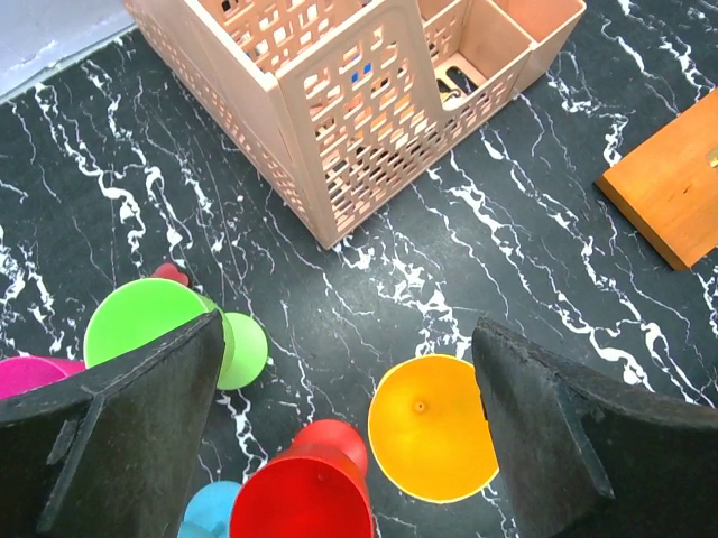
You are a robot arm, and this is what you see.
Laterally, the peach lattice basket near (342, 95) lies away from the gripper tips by 0.4cm to the left.
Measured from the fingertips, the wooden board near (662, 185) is 42.7cm away.
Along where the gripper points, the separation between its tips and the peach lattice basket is 13.9cm.
